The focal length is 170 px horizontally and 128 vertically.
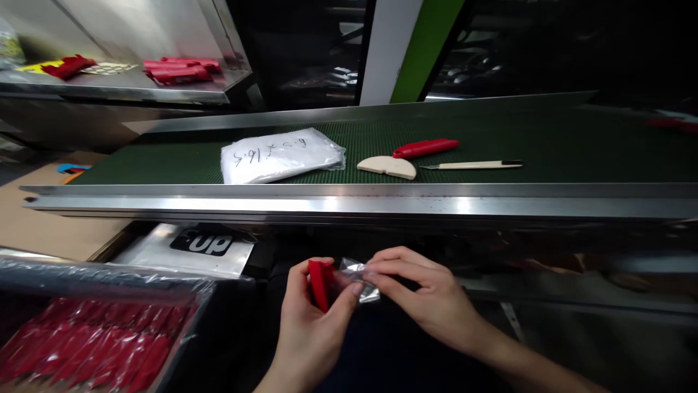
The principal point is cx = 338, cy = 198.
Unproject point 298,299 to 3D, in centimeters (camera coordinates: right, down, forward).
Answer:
(-3.8, 12.8, 16.5)

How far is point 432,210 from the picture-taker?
0.247 m

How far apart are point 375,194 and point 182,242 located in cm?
59.3

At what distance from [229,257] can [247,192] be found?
13.58 inches

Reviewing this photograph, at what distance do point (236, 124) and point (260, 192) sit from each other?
36.4 centimetres

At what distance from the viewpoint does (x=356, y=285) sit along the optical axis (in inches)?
7.39

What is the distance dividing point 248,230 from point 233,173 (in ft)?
0.577

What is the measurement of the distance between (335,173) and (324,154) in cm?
5.3

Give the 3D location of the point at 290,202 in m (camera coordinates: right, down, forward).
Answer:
(-0.078, 0.010, 0.281)

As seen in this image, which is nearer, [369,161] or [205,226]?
[369,161]

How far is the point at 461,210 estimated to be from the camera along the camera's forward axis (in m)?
0.240

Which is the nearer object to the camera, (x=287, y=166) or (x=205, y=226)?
(x=287, y=166)

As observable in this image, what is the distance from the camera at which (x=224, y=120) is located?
1.619 ft

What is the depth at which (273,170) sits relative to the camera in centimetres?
31.1

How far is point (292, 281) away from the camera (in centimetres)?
17.7

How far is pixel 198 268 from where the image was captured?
0.449 m

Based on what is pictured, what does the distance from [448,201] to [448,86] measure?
0.884 m

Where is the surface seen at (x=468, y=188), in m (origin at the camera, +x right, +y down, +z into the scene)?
(0.191, -0.017, 0.255)

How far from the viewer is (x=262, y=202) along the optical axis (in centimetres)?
28.3

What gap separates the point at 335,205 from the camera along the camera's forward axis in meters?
0.275
